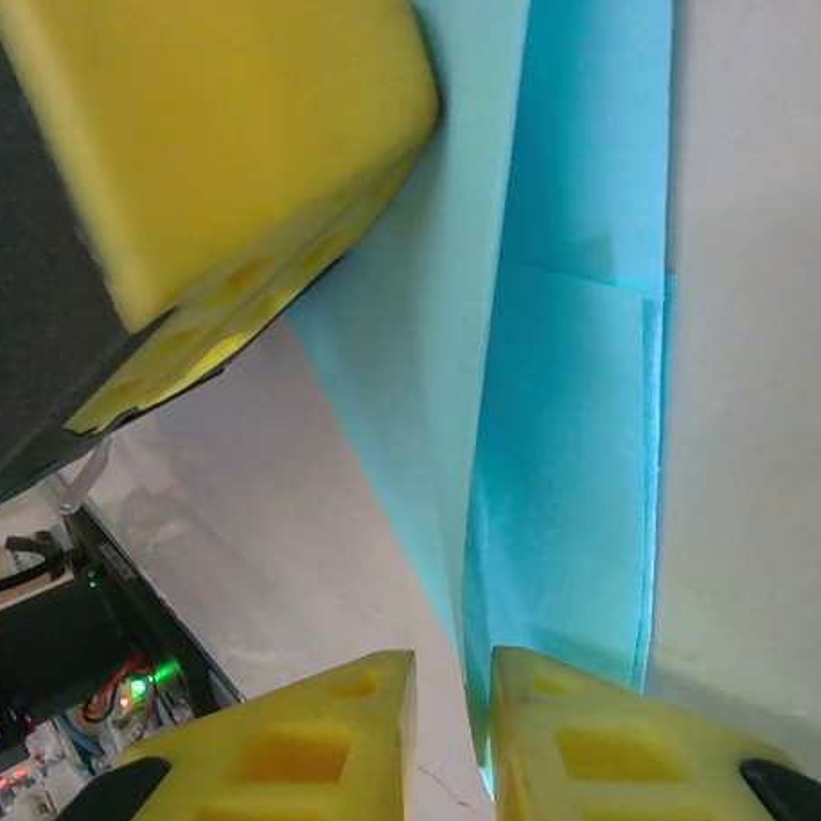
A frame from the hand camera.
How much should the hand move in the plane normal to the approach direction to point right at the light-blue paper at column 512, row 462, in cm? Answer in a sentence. The offset is 0.8 centimeters right and 2.5 centimeters up.
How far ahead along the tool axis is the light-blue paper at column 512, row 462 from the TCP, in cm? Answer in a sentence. I'd say 1.6 centimeters.
